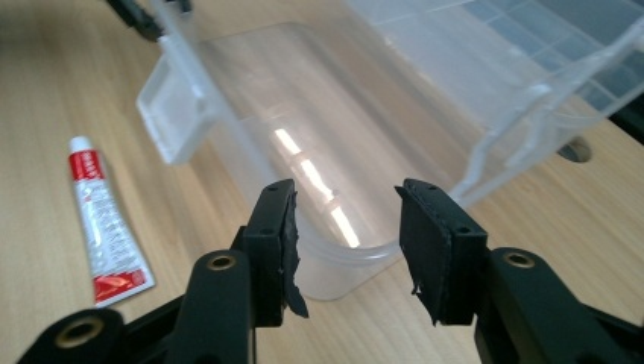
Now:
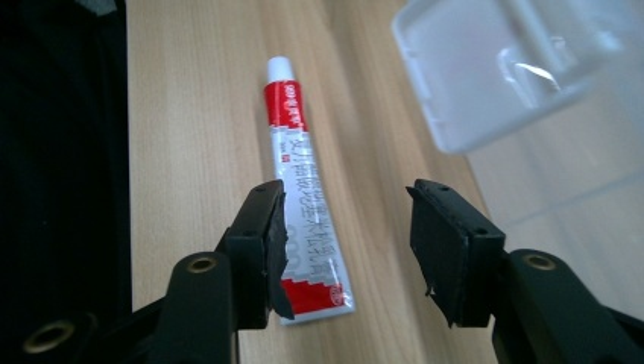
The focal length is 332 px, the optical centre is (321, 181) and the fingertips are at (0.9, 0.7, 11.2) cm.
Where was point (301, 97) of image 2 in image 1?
[98, 159]
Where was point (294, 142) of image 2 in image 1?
[94, 186]
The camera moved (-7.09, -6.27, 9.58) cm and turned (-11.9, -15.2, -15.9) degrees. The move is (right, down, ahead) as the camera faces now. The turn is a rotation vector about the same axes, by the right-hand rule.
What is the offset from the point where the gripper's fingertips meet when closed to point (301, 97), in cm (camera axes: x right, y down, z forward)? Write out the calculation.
In image 1: (98, 159)
Lens distortion: small
Without the rotation = (98, 159) rotated by (11.9, 15.2, 15.9) degrees = (222, 50)
Disparity in x = 222 - 301 = -79 px
Pixels from centre = 222 - 321 = -99 px
Depth = (focal length * move right - pixels from centre * move ahead) / disparity = (332 * (-7.09) - (-99) * 9.58) / (-79) = (-2353.88 - (-948.42)) / (-79) = -1405.46 / (-79) = 17.8 cm
Right of the camera = (x - centre x) * depth / focal length = (301 - 321) * 17.8 / 332 = -1.1 cm
Down from the camera = (y - centre y) * depth / focal length = (97 - 181) * 17.8 / 332 = -4.5 cm
Offset = (right, down, depth) - fingertips = (-1.1, -4.5, 17.8) - (0.9, 0.7, 11.2) = (-2.0, -5.2, 6.6) cm
Between the fingers? no
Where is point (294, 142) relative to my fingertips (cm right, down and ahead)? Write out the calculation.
In image 1: (94, 186)
Lens distortion: small
Without the rotation = (94, 186) rotated by (11.9, 15.2, 15.9) degrees = (215, 75)
Disparity in x = 215 - 294 = -79 px
Pixels from centre = 215 - 321 = -106 px
Depth = (focal length * move right - pixels from centre * move ahead) / disparity = (332 * (-7.09) - (-106) * 9.58) / (-79) = (-2353.88 - (-1015.48)) / (-79) = -1338.4 / (-79) = 16.9 cm
Right of the camera = (x - centre x) * depth / focal length = (294 - 321) * 16.9 / 332 = -1.4 cm
Down from the camera = (y - centre y) * depth / focal length = (142 - 181) * 16.9 / 332 = -2.0 cm
Offset = (right, down, depth) - fingertips = (-1.4, -2.0, 16.9) - (0.9, 0.7, 11.2) = (-2.3, -2.7, 5.7) cm
Between the fingers? no
